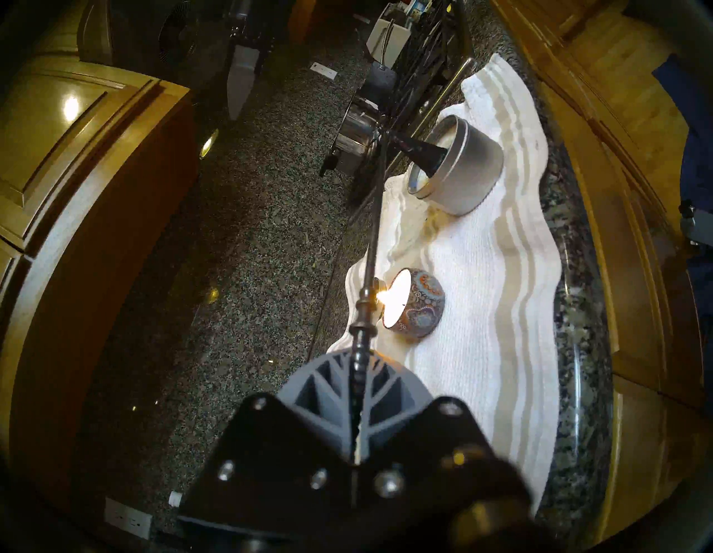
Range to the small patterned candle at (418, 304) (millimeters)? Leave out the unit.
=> 217
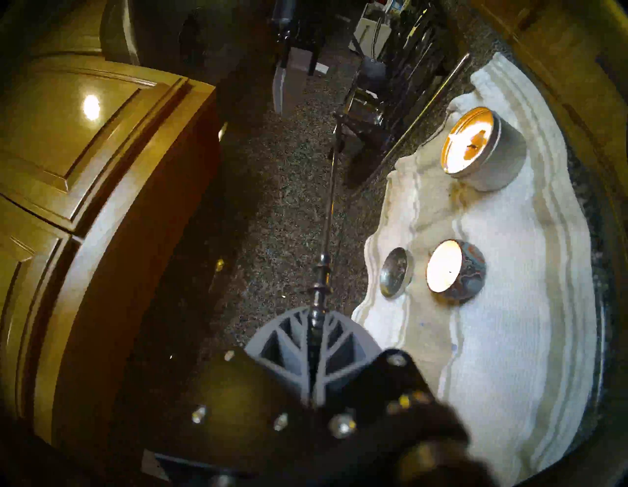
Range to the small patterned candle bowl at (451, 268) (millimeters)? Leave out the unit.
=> 225
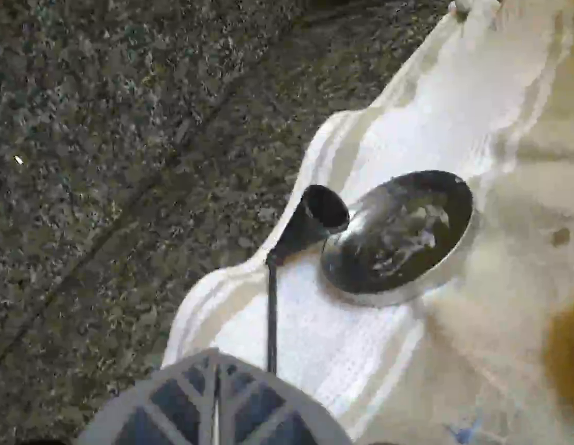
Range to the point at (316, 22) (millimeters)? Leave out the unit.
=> 636
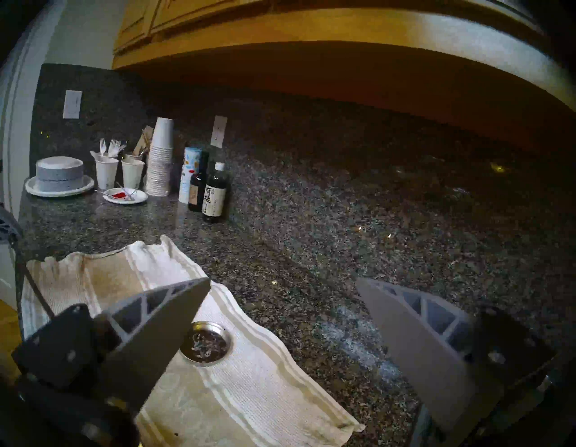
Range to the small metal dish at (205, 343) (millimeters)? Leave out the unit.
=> 330
